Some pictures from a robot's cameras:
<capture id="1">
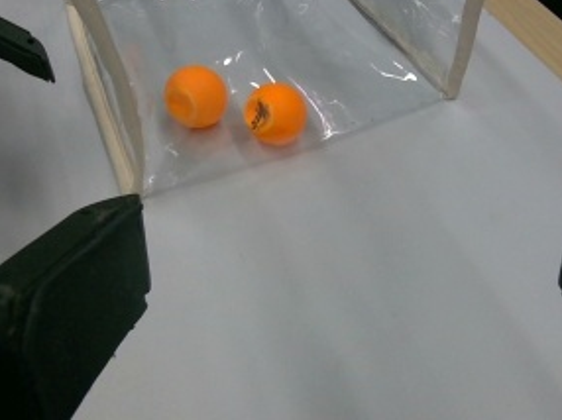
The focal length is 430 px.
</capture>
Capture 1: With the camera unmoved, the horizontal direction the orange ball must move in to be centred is right.
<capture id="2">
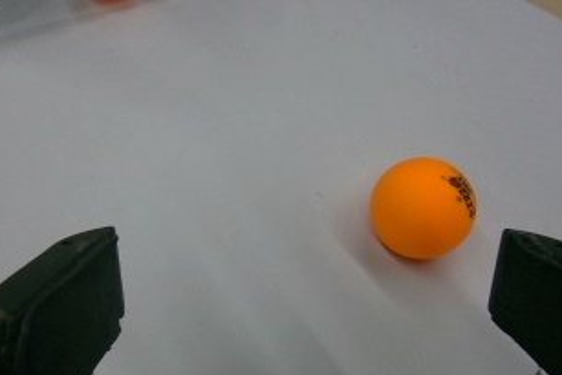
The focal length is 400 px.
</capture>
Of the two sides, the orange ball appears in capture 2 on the right.
